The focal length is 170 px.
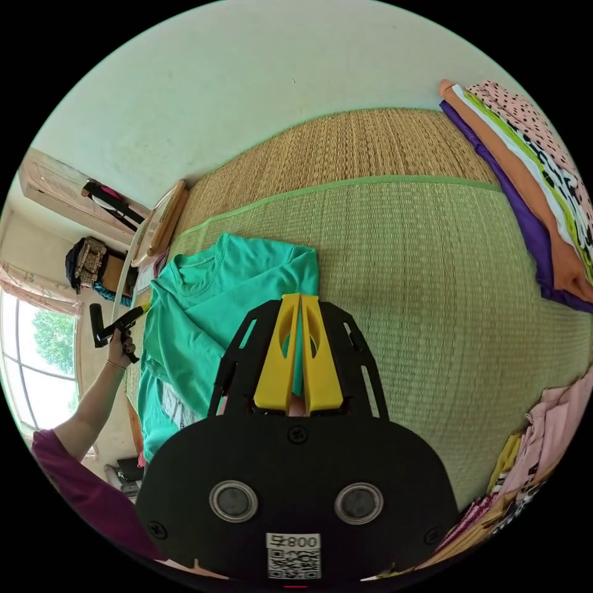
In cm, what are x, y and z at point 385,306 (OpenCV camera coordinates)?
(8.7, 0.5, 16.2)

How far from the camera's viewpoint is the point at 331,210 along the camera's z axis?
8.21 inches

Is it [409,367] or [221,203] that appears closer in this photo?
[409,367]

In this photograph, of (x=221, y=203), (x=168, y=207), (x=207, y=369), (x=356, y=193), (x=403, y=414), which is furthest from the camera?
(x=168, y=207)

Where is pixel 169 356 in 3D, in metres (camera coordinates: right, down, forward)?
(-0.262, 0.113, 0.281)

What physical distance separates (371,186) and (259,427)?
262mm

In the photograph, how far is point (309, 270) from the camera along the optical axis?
0.200m

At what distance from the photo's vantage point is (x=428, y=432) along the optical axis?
0.112 meters

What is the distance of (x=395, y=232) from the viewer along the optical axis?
168 mm

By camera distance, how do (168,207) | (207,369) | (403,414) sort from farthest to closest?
1. (168,207)
2. (207,369)
3. (403,414)

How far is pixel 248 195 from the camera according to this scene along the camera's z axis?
30.4 cm

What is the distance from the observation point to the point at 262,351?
0.254 ft

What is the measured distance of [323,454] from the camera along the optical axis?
39 mm

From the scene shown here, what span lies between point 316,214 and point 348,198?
48 mm

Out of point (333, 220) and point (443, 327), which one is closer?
point (443, 327)

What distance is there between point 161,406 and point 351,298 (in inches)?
20.28

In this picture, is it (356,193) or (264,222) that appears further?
(264,222)

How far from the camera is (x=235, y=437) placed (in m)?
0.042

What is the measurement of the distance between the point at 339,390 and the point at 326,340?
2.6cm

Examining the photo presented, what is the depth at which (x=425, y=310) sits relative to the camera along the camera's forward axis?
0.469 feet

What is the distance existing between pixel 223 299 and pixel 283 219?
15.2cm

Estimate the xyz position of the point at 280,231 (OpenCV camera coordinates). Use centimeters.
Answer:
(-2.8, -10.1, 24.1)

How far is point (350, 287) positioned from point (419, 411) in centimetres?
14.9
